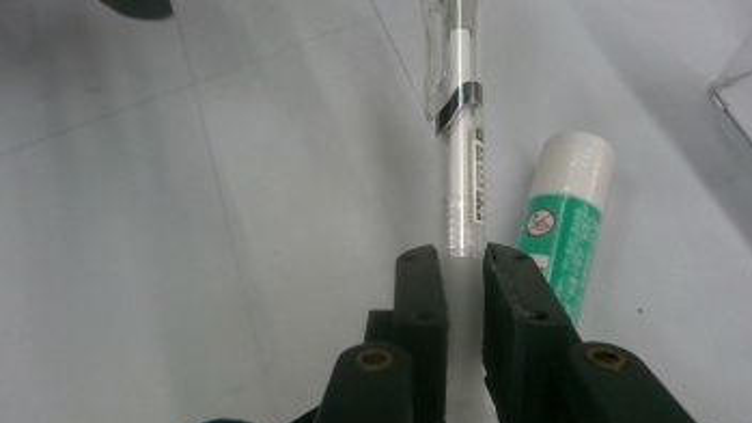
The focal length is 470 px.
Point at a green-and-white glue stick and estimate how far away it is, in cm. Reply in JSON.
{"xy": [559, 236], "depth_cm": 14.5}
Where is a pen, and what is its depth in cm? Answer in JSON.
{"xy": [453, 85], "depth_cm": 9.5}
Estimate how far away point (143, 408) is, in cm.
16.6
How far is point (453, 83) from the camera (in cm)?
9.5
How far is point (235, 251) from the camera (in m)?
0.184
